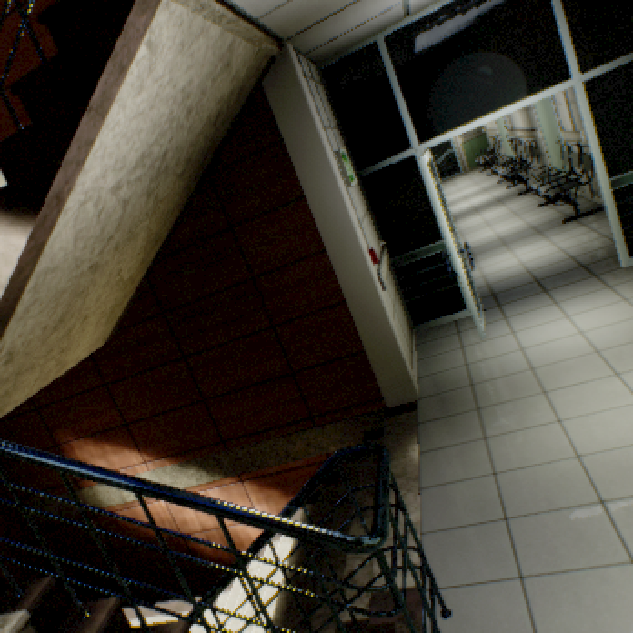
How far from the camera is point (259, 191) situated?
522 centimetres

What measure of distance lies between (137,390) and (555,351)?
4.03 meters

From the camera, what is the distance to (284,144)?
16.7 ft

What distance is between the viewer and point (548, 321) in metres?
6.27

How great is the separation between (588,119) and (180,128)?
15.1ft

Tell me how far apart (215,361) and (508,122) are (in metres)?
13.0

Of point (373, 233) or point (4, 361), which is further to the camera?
point (373, 233)

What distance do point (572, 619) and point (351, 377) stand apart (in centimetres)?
306

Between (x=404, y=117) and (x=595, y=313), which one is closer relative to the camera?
(x=595, y=313)

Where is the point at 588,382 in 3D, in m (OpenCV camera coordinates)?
(2.01, 0.53, 4.80)

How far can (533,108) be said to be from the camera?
494 inches

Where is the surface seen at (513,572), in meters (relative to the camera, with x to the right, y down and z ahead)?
(1.00, 1.34, 3.15)

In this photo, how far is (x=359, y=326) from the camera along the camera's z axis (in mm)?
5424

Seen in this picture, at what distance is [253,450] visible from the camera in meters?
5.95

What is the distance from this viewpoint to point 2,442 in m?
2.21

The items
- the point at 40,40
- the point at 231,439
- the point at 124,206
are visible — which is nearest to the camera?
the point at 124,206

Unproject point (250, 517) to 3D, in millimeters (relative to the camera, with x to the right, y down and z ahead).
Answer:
(-256, 758, 2124)

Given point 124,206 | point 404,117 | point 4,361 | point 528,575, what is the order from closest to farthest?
1. point 528,575
2. point 4,361
3. point 124,206
4. point 404,117

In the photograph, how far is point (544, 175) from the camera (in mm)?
13905

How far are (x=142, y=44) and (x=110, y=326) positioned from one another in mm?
3293

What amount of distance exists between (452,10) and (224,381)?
4435mm

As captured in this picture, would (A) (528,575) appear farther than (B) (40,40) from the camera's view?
No

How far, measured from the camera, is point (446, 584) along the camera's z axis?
10.5 feet
